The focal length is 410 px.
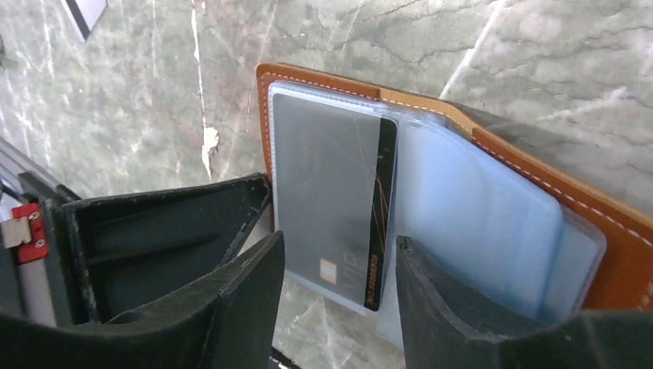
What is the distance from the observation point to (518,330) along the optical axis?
6.7 cm

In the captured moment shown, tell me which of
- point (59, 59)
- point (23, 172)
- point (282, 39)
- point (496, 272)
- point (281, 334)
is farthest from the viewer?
point (23, 172)

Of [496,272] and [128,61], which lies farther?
[128,61]

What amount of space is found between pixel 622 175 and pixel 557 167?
16mm

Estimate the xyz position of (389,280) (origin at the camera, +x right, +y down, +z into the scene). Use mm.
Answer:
(25, 39, 162)

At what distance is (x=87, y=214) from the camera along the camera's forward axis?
6.27 inches

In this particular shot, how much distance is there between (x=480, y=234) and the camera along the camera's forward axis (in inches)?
4.79

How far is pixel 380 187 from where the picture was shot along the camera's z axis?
0.476ft

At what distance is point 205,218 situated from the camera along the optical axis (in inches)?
7.12

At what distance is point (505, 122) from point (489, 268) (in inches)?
1.76

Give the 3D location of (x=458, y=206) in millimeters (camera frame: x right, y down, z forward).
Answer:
(41, 7, 125)

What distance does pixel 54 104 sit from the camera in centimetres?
35.7

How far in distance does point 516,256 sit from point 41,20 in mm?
356

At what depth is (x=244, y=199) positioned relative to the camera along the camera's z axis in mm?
189

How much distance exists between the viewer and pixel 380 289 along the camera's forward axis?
0.16 meters

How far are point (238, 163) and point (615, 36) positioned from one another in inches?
6.64

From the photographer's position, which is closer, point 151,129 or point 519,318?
point 519,318

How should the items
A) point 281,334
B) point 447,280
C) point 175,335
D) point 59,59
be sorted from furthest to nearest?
point 59,59, point 281,334, point 447,280, point 175,335

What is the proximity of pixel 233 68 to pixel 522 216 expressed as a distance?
0.14 metres

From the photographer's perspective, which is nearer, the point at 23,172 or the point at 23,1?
the point at 23,1

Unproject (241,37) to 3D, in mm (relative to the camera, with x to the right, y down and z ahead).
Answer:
(-36, -63, 179)

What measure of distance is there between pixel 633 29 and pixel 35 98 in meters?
0.44

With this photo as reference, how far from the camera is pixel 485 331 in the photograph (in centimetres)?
6.1
